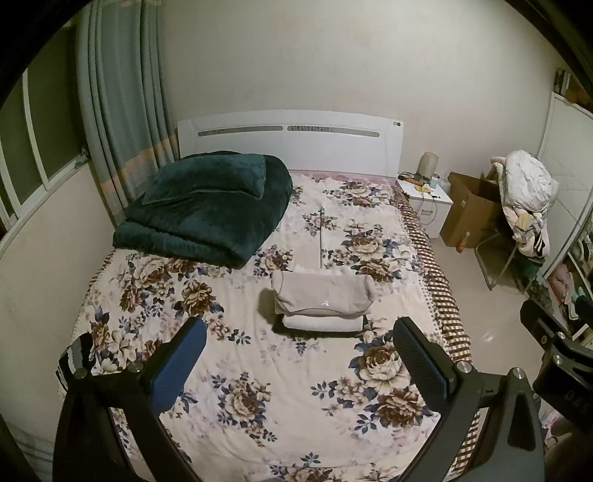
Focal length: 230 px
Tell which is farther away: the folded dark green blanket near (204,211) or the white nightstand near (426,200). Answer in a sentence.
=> In terms of distance to the camera, between the folded dark green blanket near (204,211) and the white nightstand near (426,200) the larger belongs to the white nightstand.
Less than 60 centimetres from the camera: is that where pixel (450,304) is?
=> No.
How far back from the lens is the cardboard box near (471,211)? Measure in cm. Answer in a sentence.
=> Relative to the camera, the cardboard box near (471,211) sits at a depth of 146.4 centimetres.
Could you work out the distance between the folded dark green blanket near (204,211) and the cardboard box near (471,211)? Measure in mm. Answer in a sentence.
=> The actual distance between the folded dark green blanket near (204,211) and the cardboard box near (471,211) is close to 1953 millimetres.
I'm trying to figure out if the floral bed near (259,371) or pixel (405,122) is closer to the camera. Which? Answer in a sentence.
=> Depth-wise, of the floral bed near (259,371) and pixel (405,122), the nearer is the floral bed near (259,371).
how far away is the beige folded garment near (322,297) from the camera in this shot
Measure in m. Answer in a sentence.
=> The beige folded garment near (322,297) is at a depth of 0.710 metres.
